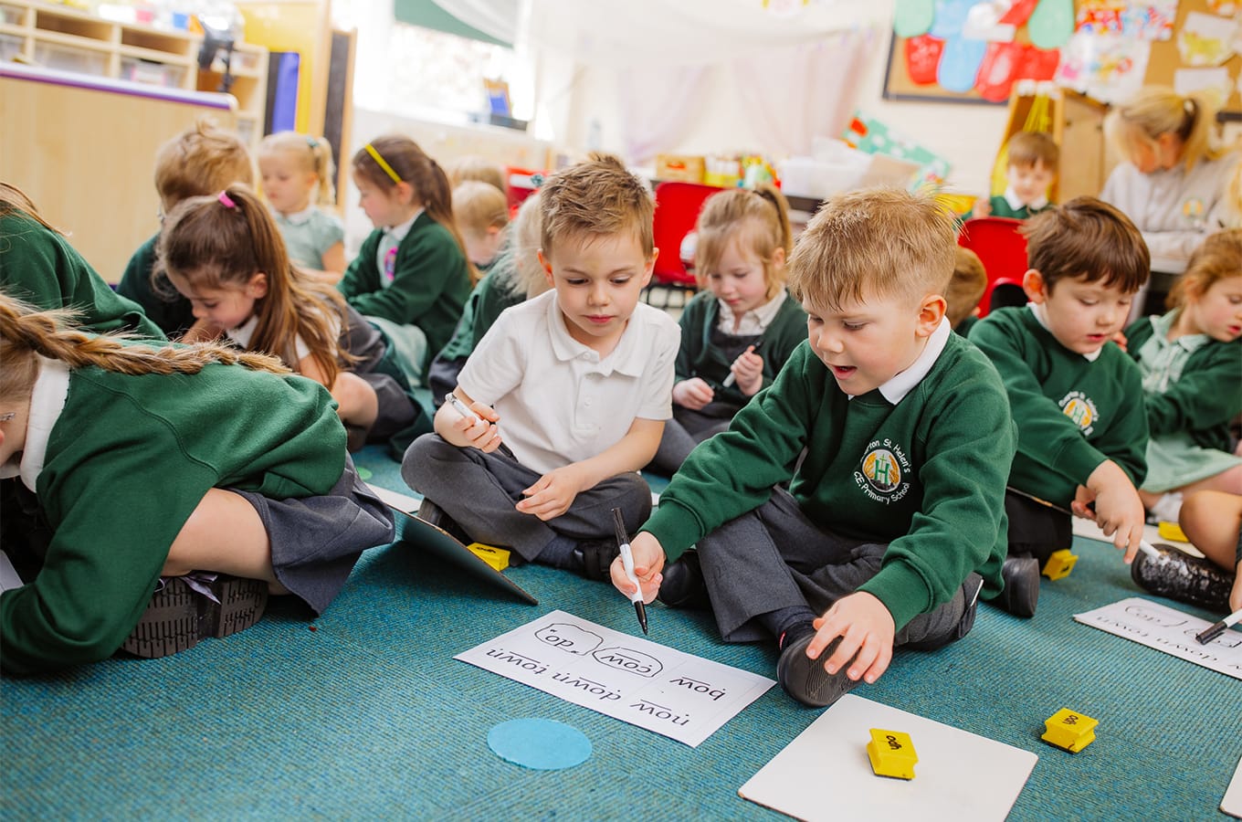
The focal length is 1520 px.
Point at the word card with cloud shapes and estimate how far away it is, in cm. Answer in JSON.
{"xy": [620, 676], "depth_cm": 165.0}
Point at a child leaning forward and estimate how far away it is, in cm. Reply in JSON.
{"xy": [857, 468], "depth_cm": 181.8}
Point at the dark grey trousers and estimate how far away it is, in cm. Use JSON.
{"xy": [805, 575], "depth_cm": 185.6}
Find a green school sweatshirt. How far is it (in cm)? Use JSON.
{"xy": [866, 472], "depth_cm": 181.1}
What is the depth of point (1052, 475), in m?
2.119
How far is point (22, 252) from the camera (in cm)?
184.9
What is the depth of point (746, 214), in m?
2.527
